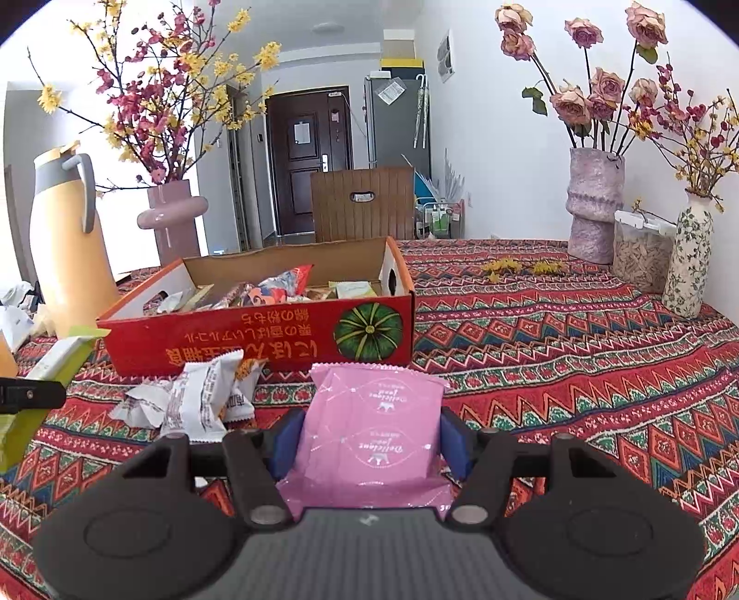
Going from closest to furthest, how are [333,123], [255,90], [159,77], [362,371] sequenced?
[362,371] → [159,77] → [255,90] → [333,123]

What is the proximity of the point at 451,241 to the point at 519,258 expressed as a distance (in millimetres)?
172

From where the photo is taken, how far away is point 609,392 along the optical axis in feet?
0.80

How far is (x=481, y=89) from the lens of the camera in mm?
1349

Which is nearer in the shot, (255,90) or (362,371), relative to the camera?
(362,371)

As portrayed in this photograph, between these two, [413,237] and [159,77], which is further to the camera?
[413,237]

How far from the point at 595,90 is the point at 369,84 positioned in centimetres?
279.5

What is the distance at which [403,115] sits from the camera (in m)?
2.61

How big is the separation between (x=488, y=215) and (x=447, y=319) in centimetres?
142.2

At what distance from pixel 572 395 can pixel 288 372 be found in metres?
0.25

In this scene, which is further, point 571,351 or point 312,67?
point 312,67

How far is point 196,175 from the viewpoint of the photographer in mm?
2383

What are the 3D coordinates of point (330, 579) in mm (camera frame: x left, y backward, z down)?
(6, -41, 36)

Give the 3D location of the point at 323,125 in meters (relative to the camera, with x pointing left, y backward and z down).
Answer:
(0.639, -4.035, -2.834)

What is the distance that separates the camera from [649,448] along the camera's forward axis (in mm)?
181

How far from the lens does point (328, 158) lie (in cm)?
429.5

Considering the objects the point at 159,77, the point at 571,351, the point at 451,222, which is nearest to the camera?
the point at 571,351

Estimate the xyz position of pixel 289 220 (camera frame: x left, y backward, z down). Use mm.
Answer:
(1142, -4622, -1609)

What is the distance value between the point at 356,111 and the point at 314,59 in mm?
978

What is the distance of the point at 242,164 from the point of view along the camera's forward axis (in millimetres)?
3464

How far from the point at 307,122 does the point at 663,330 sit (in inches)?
189.62

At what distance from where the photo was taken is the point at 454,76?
1701 millimetres

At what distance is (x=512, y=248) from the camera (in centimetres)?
68.7
